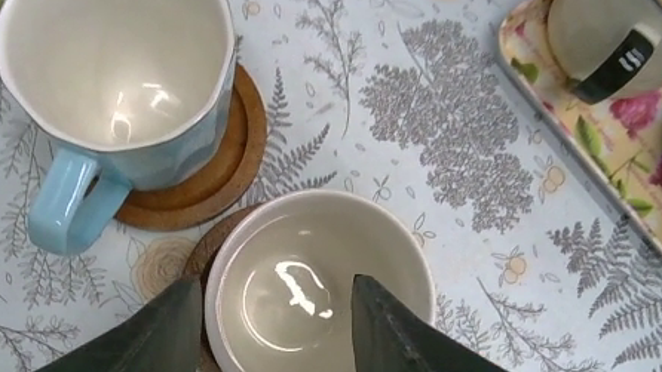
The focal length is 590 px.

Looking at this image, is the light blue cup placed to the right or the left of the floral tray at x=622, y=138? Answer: left
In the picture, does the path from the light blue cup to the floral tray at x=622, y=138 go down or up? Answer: down
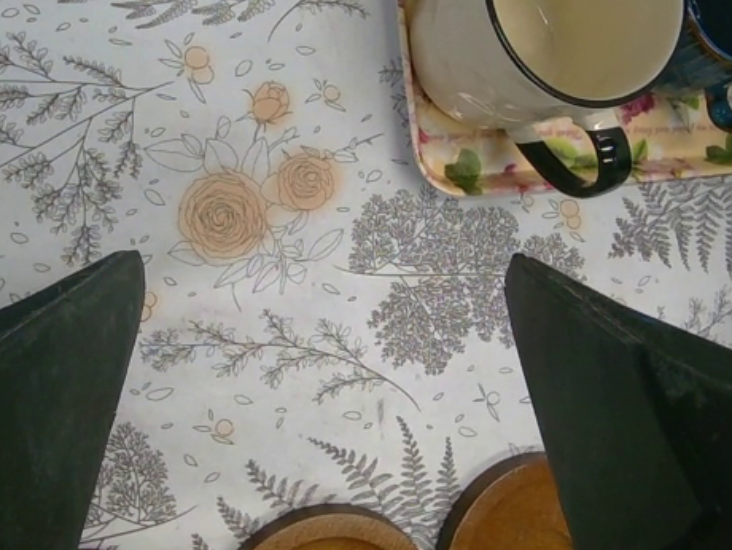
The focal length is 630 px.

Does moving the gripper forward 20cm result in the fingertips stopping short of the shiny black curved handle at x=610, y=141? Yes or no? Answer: no
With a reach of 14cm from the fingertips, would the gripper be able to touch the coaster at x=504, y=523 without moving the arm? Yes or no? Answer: no
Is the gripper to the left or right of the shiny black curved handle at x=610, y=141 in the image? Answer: left
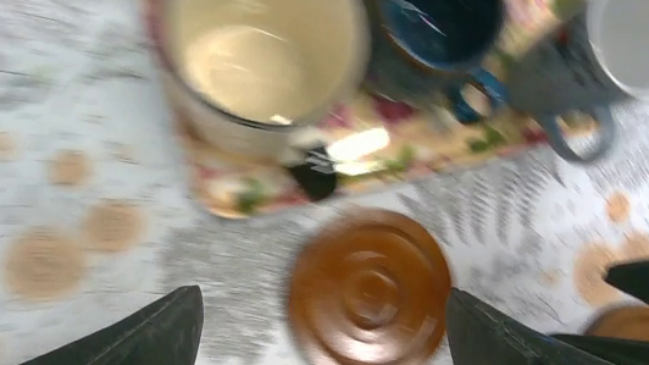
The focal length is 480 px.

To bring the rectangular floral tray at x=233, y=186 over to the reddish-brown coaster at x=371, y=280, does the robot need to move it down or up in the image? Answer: down
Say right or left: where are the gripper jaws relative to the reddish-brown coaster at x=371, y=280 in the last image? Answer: left
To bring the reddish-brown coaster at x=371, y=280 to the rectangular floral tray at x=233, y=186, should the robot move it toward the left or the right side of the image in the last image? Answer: left
